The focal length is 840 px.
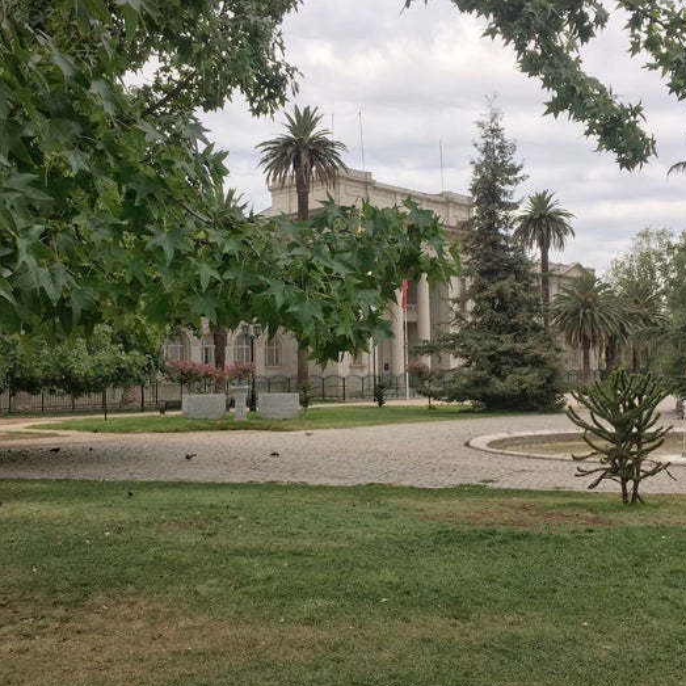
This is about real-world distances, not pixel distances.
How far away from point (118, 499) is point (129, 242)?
22.9 ft

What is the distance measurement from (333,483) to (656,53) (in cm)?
938

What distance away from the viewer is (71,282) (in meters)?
2.82

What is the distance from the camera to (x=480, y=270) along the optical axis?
132ft

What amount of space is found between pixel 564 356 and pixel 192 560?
35.6m

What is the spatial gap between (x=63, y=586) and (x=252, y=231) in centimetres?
365

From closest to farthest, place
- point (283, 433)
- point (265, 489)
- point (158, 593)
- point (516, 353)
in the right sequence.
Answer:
point (158, 593) < point (265, 489) < point (283, 433) < point (516, 353)

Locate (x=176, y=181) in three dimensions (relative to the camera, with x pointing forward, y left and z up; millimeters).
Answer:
(3517, 701, 679)

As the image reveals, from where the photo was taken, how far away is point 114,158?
3.10 metres

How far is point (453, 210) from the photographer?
66262 millimetres

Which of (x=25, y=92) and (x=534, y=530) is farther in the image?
(x=534, y=530)

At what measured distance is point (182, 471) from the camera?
1485cm

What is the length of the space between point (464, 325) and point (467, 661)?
36.6 m

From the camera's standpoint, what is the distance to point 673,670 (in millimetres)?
4232

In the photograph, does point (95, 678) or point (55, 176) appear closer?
point (55, 176)

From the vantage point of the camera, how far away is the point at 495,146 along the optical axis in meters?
41.0

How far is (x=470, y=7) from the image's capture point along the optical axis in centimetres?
449

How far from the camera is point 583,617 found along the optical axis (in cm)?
512

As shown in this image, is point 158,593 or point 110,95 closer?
point 110,95

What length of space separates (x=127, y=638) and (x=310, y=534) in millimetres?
2976

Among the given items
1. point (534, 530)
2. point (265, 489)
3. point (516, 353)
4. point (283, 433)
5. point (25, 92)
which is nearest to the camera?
point (25, 92)

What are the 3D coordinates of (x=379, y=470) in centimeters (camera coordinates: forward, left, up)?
(1475, -65, -224)

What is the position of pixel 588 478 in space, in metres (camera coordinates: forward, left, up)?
(12.58, -3.69, -2.03)
